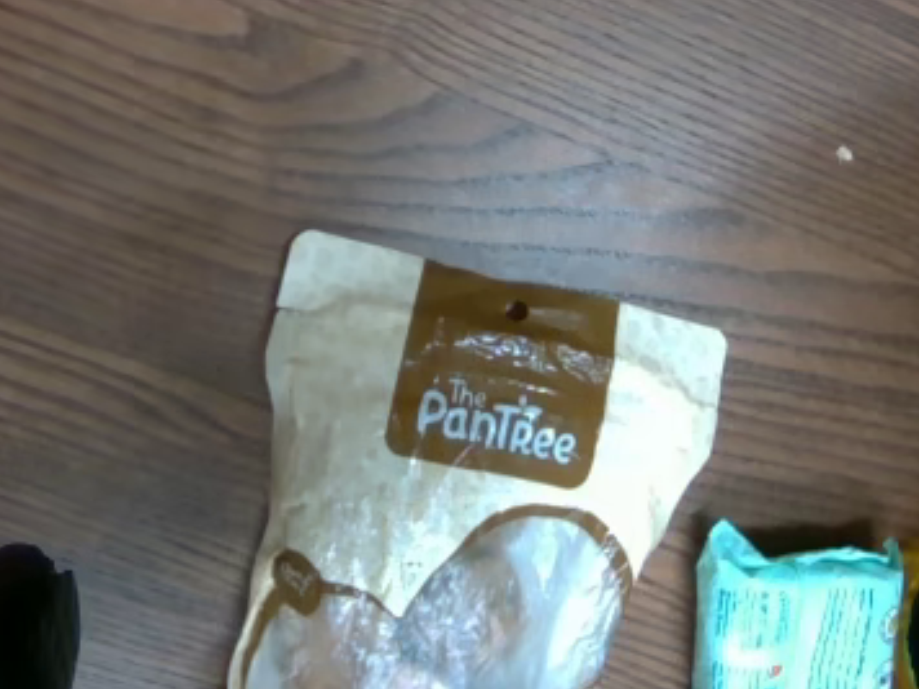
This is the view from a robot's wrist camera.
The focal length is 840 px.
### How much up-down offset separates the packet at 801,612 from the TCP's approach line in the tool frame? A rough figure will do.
15cm down

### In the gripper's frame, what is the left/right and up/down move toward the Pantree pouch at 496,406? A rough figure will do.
1cm right, then 8cm down

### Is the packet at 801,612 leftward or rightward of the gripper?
right

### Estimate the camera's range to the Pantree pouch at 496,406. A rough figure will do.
27cm

